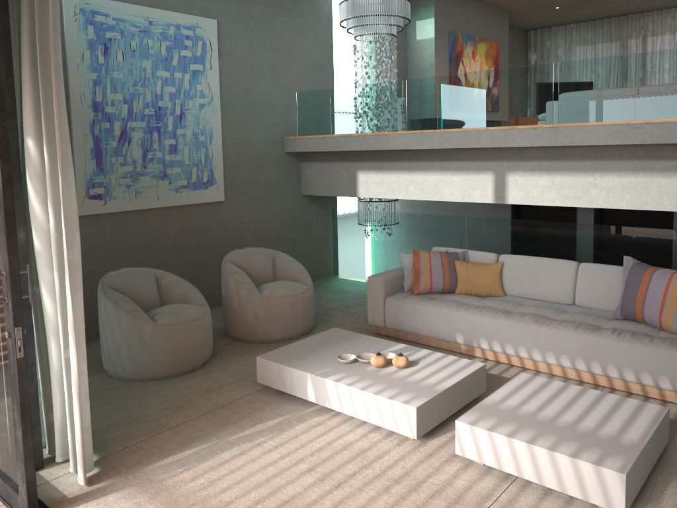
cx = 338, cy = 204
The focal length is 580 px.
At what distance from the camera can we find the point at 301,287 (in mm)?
5737

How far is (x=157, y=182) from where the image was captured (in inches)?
241

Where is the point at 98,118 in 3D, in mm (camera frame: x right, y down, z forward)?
(-2304, -826, 5602)

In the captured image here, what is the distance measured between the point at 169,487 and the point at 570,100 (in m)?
4.47

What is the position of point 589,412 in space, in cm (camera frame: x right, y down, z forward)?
(145, 120, 337)

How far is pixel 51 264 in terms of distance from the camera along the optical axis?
327 centimetres

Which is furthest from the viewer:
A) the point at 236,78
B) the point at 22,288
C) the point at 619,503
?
the point at 236,78

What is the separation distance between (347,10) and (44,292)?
5.85m

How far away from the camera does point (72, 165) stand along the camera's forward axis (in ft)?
10.3

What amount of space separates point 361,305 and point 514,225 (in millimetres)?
1933

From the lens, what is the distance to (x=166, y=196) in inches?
244

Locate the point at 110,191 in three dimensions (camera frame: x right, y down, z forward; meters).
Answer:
(-2.23, -0.13, 5.73)

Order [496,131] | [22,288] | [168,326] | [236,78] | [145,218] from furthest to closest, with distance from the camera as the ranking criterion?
[236,78] → [145,218] → [496,131] → [168,326] → [22,288]

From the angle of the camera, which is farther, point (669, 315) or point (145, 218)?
point (145, 218)

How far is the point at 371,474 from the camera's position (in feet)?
10.6

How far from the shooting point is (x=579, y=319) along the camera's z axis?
15.2 feet

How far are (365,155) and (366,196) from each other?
50 centimetres

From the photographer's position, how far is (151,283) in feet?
17.0

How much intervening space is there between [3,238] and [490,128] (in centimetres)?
428

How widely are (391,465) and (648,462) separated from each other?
1.35 metres

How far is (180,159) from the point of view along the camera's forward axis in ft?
20.7

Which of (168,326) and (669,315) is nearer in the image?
(669,315)

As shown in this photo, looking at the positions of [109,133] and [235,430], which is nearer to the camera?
[235,430]
